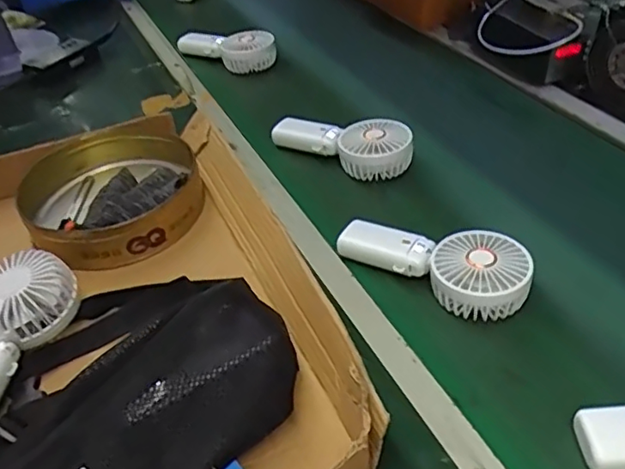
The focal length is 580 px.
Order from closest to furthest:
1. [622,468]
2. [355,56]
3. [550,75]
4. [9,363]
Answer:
[622,468]
[9,363]
[550,75]
[355,56]

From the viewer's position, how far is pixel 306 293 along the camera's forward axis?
0.51 meters

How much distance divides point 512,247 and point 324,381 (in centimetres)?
21.3

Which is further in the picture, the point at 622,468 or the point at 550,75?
the point at 550,75

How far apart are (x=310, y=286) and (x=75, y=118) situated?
22.20 inches

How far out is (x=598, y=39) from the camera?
2.573 ft

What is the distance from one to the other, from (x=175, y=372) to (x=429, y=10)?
84.1cm

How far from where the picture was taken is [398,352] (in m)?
0.49

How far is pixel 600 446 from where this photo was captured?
40.6cm

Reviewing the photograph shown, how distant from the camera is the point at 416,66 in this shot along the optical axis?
882mm

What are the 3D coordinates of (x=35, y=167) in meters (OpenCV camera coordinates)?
(-0.306, -0.075, 0.647)

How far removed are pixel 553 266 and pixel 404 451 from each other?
0.31 metres

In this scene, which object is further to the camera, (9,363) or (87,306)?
(87,306)

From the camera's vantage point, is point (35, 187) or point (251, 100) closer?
point (35, 187)

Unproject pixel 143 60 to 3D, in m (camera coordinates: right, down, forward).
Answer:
(-0.305, -0.314, 1.055)

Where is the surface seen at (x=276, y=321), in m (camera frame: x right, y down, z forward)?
(-0.029, 0.068, 0.457)

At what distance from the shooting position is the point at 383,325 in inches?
20.47

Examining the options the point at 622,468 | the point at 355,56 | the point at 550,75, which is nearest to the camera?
the point at 622,468

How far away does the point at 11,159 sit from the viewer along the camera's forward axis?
0.65 meters

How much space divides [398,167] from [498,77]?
11.86 inches

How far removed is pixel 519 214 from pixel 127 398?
0.45 metres

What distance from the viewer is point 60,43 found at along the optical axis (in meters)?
0.98

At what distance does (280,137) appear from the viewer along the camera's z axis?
2.443 feet
